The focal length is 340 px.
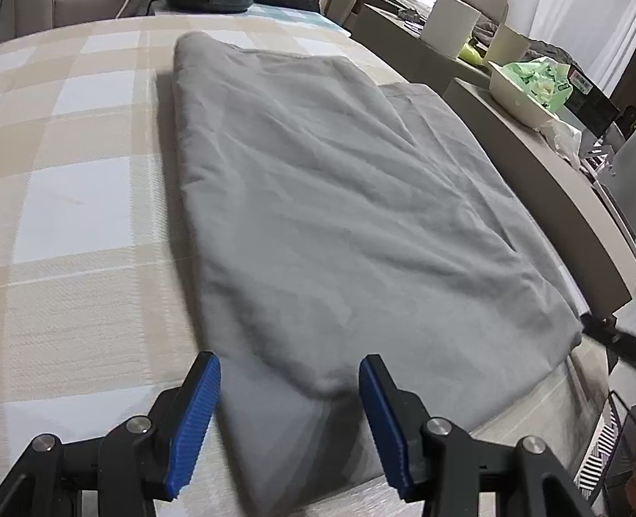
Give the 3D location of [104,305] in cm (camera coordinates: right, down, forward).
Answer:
(-10.7, 2.3, 14.4)

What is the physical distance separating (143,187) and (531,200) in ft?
1.434

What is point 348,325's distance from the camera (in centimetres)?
16.9

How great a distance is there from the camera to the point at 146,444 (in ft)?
0.215

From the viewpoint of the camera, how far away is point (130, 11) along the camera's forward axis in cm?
101.2

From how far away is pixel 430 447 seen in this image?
72 mm

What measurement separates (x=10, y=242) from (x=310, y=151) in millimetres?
211

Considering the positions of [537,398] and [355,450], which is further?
[537,398]

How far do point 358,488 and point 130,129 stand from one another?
28.6cm

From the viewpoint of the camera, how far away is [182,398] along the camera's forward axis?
87 mm

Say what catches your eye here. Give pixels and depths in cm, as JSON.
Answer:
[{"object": "grey garment", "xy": [342, 215], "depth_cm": 21.2}, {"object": "checked bedcover", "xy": [25, 215], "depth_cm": 15.2}]

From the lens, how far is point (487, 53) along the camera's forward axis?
2.216 ft

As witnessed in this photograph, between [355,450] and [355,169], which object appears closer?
[355,450]

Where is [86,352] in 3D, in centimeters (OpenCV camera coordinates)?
(-10.8, 4.4, 12.8)

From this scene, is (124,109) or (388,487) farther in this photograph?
(124,109)

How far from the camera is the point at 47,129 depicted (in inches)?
7.77

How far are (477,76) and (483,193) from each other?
20.57 inches

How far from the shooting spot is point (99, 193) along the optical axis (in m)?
0.181
